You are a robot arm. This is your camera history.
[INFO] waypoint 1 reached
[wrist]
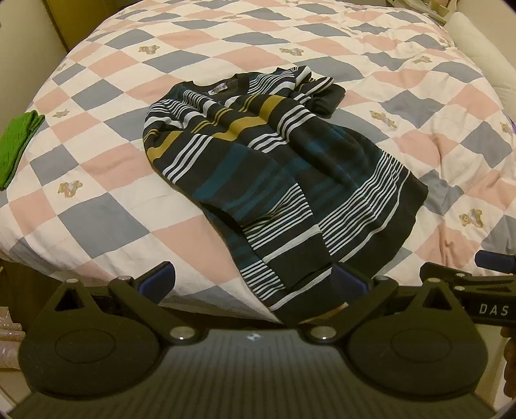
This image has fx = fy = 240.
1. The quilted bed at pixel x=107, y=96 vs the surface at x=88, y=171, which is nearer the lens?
I'd say the surface at x=88, y=171.
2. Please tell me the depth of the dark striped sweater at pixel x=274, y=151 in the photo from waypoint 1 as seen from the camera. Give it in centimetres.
Close to 45.1 centimeters.
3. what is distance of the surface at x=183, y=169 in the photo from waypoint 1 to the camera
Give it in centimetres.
Maybe 42.9 centimeters.
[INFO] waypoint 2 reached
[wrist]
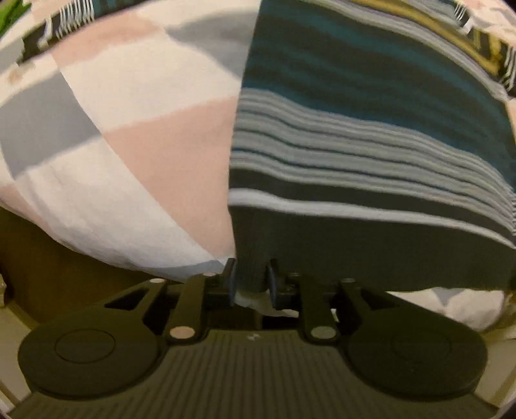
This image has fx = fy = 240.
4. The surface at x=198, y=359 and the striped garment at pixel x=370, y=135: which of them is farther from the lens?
Farther: the striped garment at pixel x=370, y=135
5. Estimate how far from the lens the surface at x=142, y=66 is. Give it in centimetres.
Maybe 17.3 centimeters.
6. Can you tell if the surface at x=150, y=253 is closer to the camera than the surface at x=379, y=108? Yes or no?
yes
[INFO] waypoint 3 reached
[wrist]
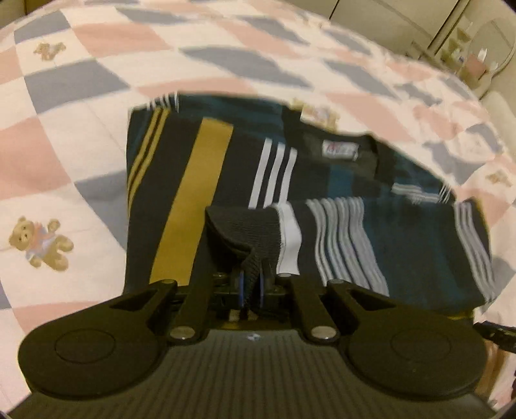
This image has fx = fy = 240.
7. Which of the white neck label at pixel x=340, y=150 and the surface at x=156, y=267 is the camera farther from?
The white neck label at pixel x=340, y=150 is more distant.
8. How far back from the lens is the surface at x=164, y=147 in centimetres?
Approximately 19.1 centimeters.
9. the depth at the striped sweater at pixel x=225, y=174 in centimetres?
The striped sweater at pixel x=225, y=174 sits about 20.0 centimeters away.
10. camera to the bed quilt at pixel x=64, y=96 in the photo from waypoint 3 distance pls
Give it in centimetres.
21.5 centimeters from the camera.
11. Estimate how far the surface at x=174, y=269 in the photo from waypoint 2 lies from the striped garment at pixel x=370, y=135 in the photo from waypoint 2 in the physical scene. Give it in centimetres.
~18.1 centimeters
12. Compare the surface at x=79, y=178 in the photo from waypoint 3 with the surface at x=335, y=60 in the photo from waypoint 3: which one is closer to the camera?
The surface at x=79, y=178 in the photo from waypoint 3.
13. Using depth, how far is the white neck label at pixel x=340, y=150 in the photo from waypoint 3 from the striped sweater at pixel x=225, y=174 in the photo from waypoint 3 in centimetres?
It comes to 16.5 centimeters.
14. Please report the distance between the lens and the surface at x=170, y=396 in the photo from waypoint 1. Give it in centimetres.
About 3.7 centimeters.
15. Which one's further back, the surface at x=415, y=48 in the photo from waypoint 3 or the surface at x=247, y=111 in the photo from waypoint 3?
The surface at x=415, y=48 in the photo from waypoint 3 is further.
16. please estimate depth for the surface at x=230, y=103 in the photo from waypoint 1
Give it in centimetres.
Maybe 51.2 centimeters.
